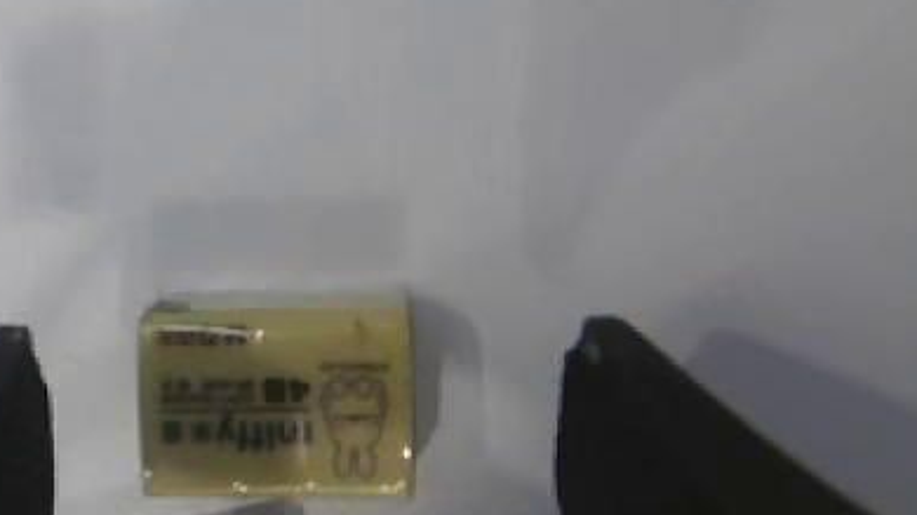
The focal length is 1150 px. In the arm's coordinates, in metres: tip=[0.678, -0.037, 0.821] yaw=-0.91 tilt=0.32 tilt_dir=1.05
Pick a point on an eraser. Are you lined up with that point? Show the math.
Eraser: at (276, 396)
Going straight down, the gripper lands at: (308, 320)
Gap right in the picture ≈ -0.004 m
Gap up in the picture ≈ -0.008 m
Picture right, in the arm's axes = (cos(yaw), sin(yaw)) = (cos(-0.91), sin(-0.91)) = (0.614, -0.790)
Picture up, in the arm's axes = (-sin(yaw), cos(yaw)) = (0.790, 0.614)
Move = gap right × picture right + gap up × picture up = -0.004 × (0.614, -0.790) + (-0.008) × (0.790, 0.614) = (-0.009, -0.002) m
Goal = tip + move = (0.678, -0.037) + (-0.009, -0.002) = (0.669, -0.039) m
Length of the move = √((-0.009)² + (-0.002)²) = 0.009 m
Lined up (within 0.02 m)? 0.009 < 0.02, so yes
